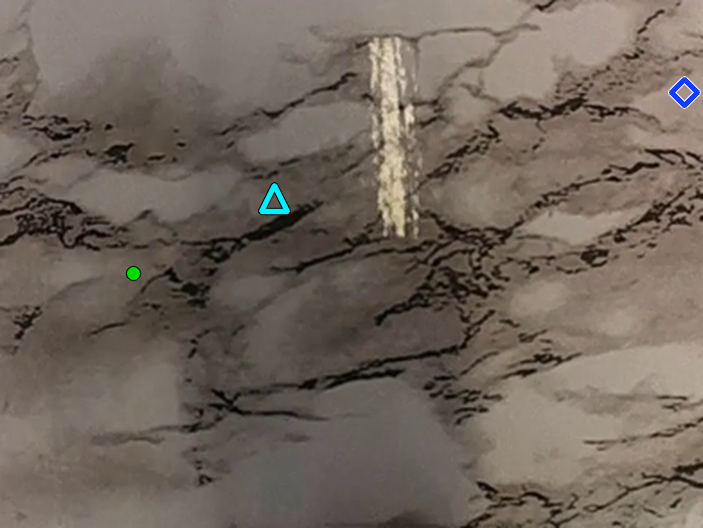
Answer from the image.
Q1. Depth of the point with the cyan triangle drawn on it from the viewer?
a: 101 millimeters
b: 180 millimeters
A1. a: 101 millimeters

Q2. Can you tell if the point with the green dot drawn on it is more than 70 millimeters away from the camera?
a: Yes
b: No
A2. a: Yes

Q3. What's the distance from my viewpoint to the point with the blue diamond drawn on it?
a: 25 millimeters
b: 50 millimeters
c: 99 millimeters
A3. c: 99 millimeters

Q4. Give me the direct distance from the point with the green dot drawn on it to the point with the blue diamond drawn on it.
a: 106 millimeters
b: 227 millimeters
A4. a: 106 millimeters

